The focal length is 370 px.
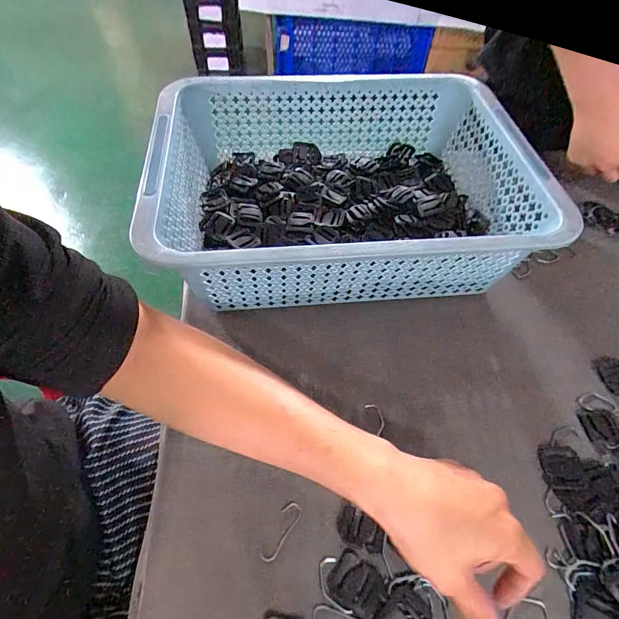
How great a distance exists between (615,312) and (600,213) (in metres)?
0.156

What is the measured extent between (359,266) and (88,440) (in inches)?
13.08

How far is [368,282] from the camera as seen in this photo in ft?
1.226

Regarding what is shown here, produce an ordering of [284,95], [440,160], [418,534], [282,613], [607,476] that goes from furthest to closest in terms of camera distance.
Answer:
1. [440,160]
2. [284,95]
3. [607,476]
4. [282,613]
5. [418,534]

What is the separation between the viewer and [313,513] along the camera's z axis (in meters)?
0.299

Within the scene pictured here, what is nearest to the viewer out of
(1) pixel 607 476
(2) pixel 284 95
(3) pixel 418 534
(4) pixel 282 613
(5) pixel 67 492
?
(3) pixel 418 534

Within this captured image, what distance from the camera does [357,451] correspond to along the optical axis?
23.7 centimetres

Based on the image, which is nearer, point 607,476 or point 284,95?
point 607,476

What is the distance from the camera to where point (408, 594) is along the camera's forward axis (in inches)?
10.74

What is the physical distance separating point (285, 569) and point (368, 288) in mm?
252

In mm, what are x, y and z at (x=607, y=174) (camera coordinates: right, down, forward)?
(370, -168, 466)

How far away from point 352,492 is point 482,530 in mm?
76

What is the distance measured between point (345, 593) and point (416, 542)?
0.092 metres

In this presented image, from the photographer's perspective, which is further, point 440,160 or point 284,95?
point 440,160

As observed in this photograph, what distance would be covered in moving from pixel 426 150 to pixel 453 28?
74.23 inches

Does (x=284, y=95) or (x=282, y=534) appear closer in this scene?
(x=282, y=534)

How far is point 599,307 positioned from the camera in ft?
1.420

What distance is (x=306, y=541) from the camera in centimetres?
29.0

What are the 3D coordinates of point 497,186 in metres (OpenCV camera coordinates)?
(0.211, -0.138, 0.420)

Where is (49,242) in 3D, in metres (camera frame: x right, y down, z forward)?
(-0.155, -0.040, 0.223)

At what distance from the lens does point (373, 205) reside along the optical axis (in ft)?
1.479

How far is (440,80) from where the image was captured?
18.96 inches

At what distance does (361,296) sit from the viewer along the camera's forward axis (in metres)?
0.398
